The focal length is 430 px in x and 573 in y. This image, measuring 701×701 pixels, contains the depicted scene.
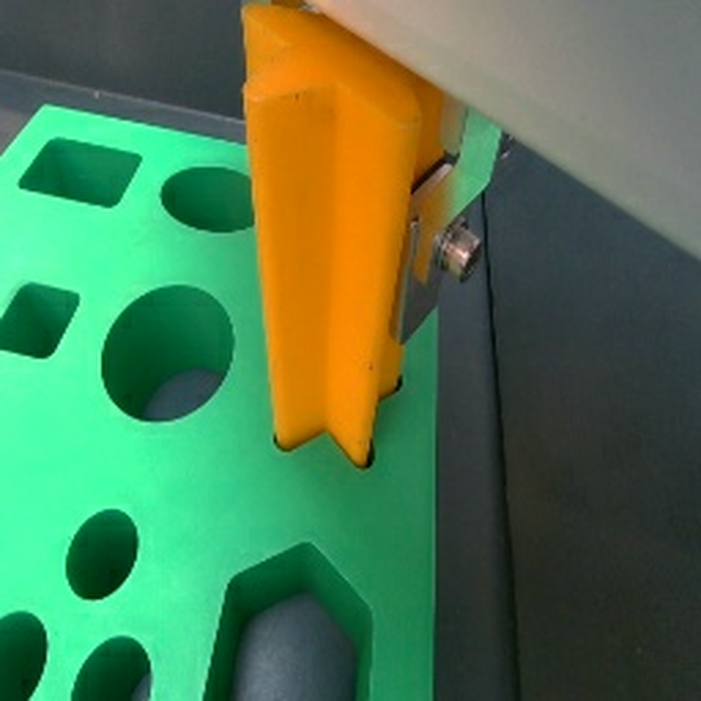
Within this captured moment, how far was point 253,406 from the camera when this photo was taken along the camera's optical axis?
16.4 cm

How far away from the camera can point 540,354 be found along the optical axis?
229mm

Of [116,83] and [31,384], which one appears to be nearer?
[31,384]

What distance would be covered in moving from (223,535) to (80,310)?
0.351ft

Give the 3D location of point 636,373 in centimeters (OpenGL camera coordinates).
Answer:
(13.2, -0.8, -19.0)

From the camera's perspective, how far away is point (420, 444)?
0.16 m

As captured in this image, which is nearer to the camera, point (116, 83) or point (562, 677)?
point (562, 677)

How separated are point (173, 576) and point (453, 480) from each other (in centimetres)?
14.0

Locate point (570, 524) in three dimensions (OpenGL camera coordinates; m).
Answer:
(0.100, -0.057, -0.185)

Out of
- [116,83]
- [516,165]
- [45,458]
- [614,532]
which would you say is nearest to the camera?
[45,458]

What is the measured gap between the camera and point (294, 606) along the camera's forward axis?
160 mm

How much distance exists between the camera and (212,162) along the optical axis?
9.47 inches

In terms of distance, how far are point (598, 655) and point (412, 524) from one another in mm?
86

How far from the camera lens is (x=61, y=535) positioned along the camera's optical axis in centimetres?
13.7

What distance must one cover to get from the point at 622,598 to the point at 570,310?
11.0 centimetres

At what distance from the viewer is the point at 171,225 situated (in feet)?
0.69

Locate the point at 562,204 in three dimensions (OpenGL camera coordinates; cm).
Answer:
(13.4, 6.7, -25.8)

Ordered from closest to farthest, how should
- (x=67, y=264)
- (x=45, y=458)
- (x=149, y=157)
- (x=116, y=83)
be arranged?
(x=45, y=458), (x=67, y=264), (x=149, y=157), (x=116, y=83)

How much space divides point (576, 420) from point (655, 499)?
42mm

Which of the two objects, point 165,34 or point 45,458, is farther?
point 165,34

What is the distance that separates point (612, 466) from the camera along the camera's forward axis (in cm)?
18.2

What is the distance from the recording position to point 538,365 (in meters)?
0.23
